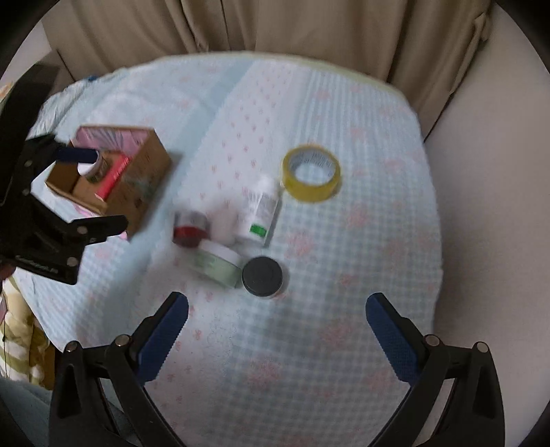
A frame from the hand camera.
Which half of the photo should I crop off to keep the red jar at (189, 229), right or left?
[A] right
[B] left
Answer: [A]
Counting the green jar at (220, 263) and the tape roll, how many lie further right in the image than the tape roll: none or one?
[A] none
[B] one
Answer: [A]
If someone who confuses left with right were asked to point at the object on the left here, which would they point at, the tape roll or the red jar at (189, 229)?
[A] the tape roll
[B] the red jar
Answer: [A]
